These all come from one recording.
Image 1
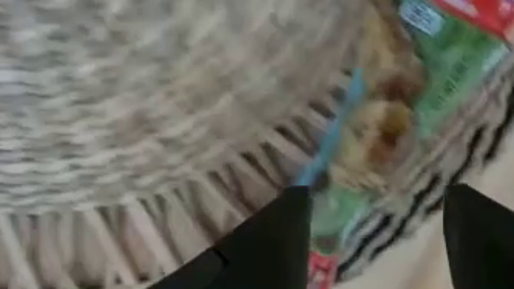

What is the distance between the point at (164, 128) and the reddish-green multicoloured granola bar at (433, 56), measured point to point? 9.2 centimeters
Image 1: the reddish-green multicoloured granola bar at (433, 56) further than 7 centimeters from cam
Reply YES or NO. YES
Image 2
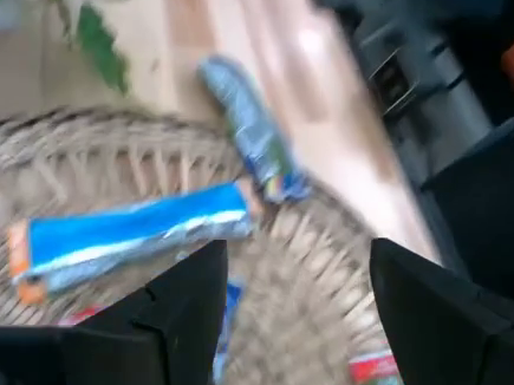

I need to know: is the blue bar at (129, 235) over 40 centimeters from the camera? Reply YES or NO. NO
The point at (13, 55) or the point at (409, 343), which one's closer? the point at (409, 343)
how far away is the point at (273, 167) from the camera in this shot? 26.2 centimeters
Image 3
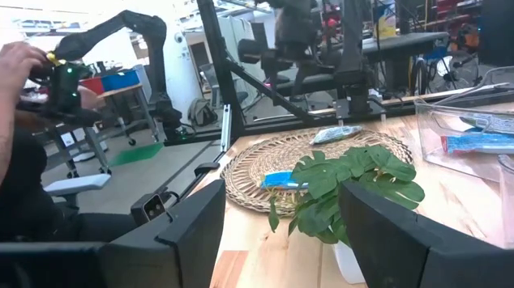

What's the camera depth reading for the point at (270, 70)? 49.4 centimeters
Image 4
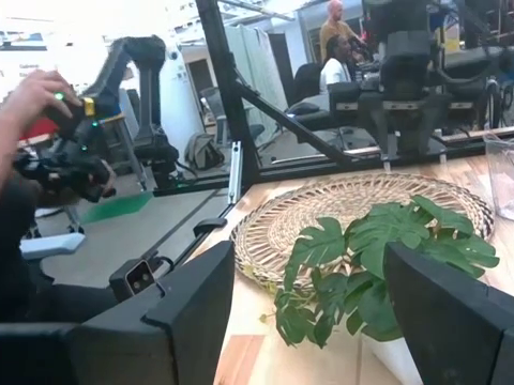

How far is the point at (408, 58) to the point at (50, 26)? 490.2 centimeters
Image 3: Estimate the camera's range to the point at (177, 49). 476.5 centimeters
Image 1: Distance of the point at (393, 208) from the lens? 19.2 centimeters
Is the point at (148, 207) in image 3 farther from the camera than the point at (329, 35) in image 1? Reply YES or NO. YES
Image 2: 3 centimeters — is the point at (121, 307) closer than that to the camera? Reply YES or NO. NO
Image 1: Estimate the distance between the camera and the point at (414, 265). 21.5 centimeters
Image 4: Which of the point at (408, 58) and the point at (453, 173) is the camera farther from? the point at (453, 173)
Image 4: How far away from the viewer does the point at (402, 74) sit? 41.3 centimeters
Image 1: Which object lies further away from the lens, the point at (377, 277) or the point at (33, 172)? the point at (377, 277)
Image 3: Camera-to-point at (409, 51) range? 116.5 centimeters
